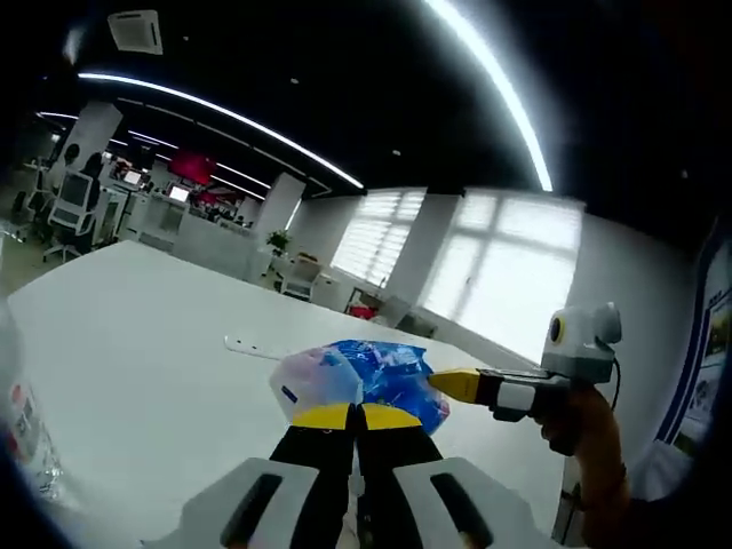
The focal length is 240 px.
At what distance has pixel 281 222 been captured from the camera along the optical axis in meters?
5.55

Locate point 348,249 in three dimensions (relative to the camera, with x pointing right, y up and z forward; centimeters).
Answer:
(-25.4, 77.4, 460.4)

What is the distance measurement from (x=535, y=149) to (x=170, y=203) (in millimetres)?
3138

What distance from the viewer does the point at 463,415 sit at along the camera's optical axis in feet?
1.72

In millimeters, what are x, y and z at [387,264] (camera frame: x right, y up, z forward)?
(392, 393, 3705)

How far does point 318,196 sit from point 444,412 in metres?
6.39

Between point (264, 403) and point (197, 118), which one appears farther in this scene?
point (197, 118)

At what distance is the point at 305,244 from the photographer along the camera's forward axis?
18.469 feet

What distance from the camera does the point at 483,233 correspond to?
2.52 meters

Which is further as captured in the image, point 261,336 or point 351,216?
point 351,216

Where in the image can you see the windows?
(503, 257)

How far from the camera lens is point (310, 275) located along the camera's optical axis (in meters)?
3.31

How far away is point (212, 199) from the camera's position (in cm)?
484.7

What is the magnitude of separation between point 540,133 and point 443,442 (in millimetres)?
2276

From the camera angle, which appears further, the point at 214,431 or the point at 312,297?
the point at 312,297

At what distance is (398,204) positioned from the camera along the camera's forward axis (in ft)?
12.89

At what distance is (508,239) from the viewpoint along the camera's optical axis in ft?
7.38

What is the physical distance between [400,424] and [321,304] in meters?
3.43
